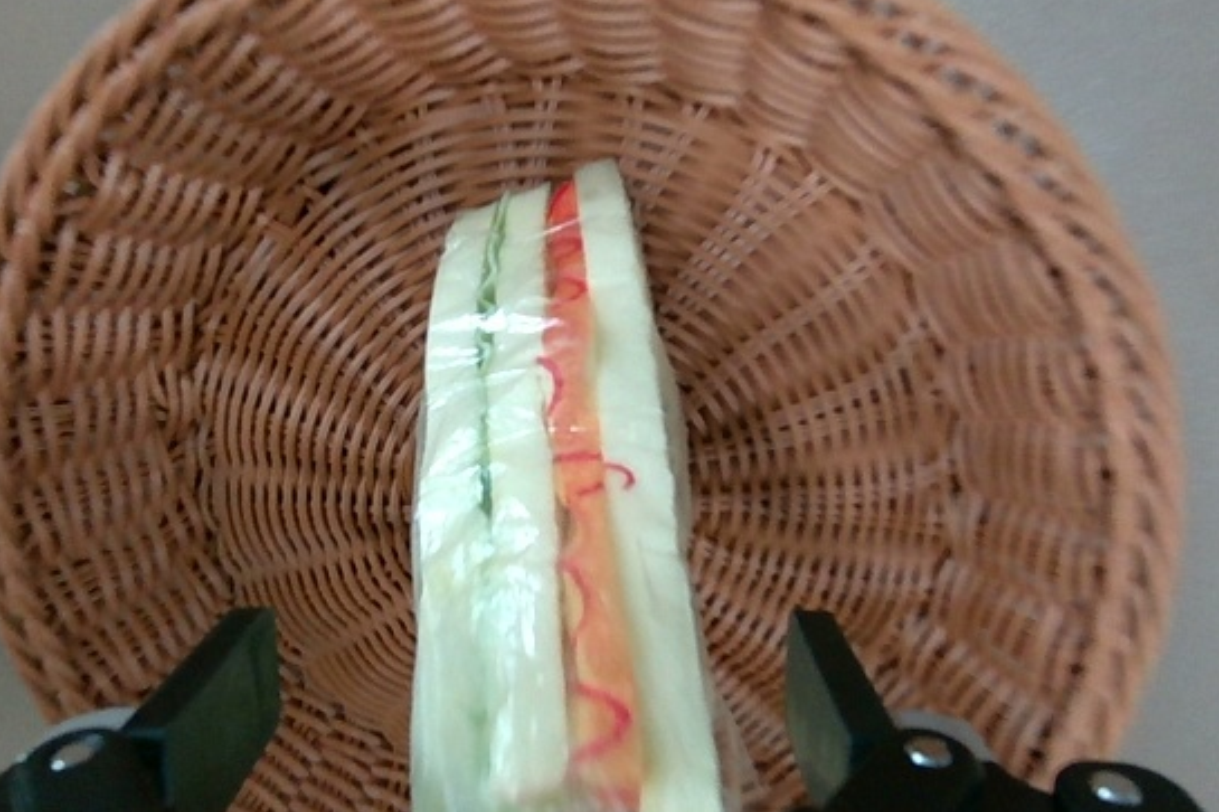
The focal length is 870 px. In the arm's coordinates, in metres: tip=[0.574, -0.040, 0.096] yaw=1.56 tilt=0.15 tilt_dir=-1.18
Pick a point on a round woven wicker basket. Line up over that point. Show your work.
Round woven wicker basket: pixel (956, 359)
Spot straight below the gripper: (539, 622)
Error right in the picture ≈ 0.092 m
Error up in the picture ≈ 0.035 m
Picture right, in the arm's axes = (cos(yaw), sin(yaw)) = (cos(1.56), sin(1.56)) = (0.011, 1.000)
Picture up, in the arm's axes = (-sin(yaw), cos(yaw)) = (-1.000, 0.011)
Move = error right × picture right + error up × picture up = 0.092 × (0.011, 1.000) + 0.035 × (-1.000, 0.011) = (-0.034, 0.092) m
New position = tip + move = (0.574, -0.040) + (-0.034, 0.092) = (0.540, 0.052) m
Length of the move = √((-0.034)² + 0.092²) = 0.098 m
Lined up before the move (within 0.02 m)? 0.098 ≥ 0.02, so no
